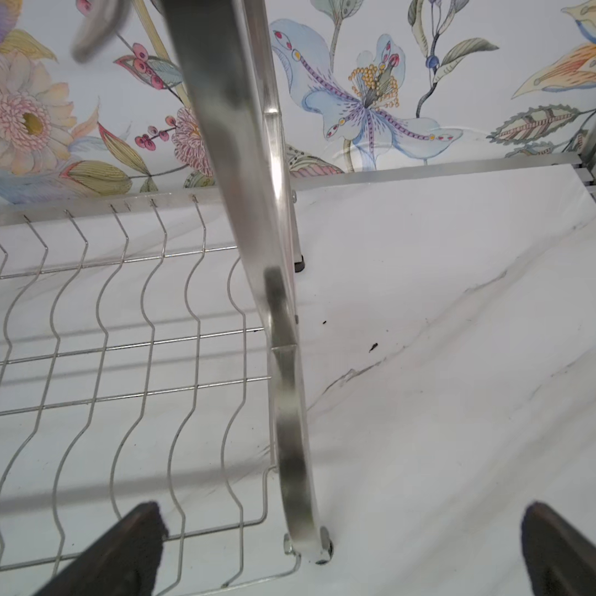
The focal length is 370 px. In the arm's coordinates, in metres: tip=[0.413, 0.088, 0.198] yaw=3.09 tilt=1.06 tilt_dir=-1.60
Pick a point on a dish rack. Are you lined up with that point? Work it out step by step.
Dish rack: at (90, 382)
Going straight down, the gripper lands at: (344, 559)
Gap right in the picture ~ -0.208 m
Gap up in the picture ~ 0.118 m
Picture right, in the arm's axes = (cos(yaw), sin(yaw)) = (cos(3.09), sin(3.09)) = (-0.999, 0.052)
Picture up, in the arm's axes = (-sin(yaw), cos(yaw)) = (-0.052, -0.999)
Move = gap right * picture right + gap up * picture up = -0.208 * (-0.999, 0.052) + 0.118 * (-0.052, -0.999) = (0.202, -0.129) m
Target = tip + move = (0.413, 0.088) + (0.202, -0.129) = (0.615, -0.041) m
Distance to move = sqrt(0.202**2 + (-0.129)**2) = 0.240 m
Lined up (within 0.02 m)? 0.240 >= 0.02, so no
